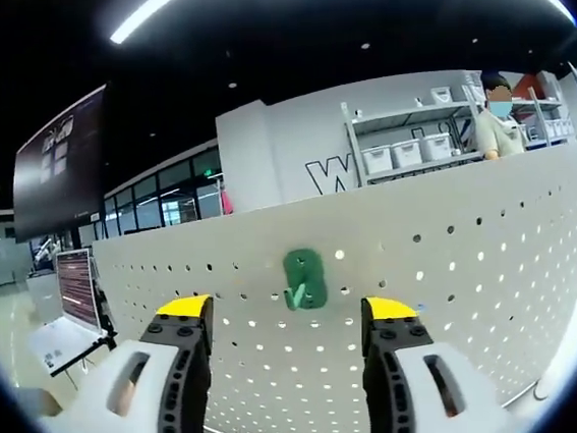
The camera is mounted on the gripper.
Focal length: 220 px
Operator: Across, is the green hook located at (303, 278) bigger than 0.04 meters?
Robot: no
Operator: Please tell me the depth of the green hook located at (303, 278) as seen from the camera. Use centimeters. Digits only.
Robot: 13.7
